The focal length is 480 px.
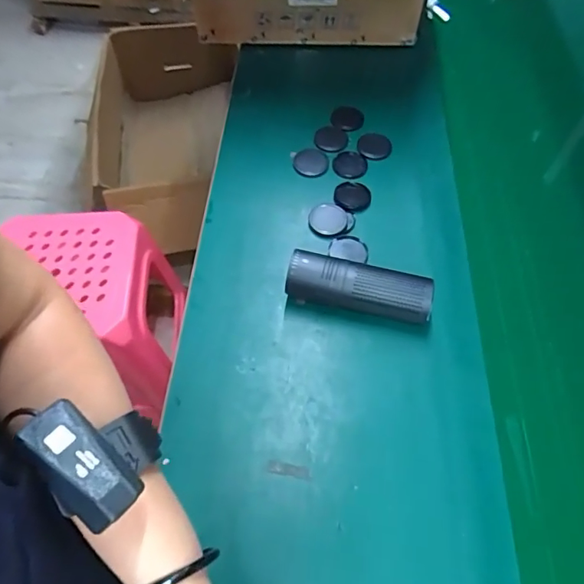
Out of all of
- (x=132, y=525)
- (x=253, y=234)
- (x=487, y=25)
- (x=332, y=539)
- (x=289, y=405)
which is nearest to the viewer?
(x=132, y=525)

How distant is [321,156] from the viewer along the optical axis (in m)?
0.700

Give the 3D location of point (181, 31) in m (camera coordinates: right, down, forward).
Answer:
(-0.353, -0.833, 1.473)

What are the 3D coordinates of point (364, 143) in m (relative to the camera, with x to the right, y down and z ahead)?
(0.110, -0.225, 0.708)

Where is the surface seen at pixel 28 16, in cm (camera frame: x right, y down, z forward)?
(-117.4, -123.1, 206.3)

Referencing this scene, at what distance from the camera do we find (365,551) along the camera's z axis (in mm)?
469

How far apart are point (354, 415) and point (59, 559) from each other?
0.994 feet

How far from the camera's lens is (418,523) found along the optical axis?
0.486 m

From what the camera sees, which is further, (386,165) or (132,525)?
(386,165)

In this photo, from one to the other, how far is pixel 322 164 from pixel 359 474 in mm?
423

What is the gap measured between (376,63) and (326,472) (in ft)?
2.308

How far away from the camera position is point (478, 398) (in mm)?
516

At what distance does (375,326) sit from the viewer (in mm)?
566

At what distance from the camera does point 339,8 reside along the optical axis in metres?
0.781

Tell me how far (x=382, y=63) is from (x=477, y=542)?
2.476 feet

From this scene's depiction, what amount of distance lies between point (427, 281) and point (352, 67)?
505mm

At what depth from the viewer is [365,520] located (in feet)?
1.571

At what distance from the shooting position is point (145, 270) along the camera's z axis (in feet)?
3.302

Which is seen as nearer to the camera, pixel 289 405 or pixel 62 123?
pixel 289 405

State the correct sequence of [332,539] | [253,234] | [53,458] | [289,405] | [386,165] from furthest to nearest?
[386,165] → [253,234] → [289,405] → [332,539] → [53,458]

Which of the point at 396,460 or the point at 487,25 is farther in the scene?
the point at 487,25

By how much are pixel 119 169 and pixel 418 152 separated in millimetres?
1069

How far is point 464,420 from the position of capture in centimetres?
50.8
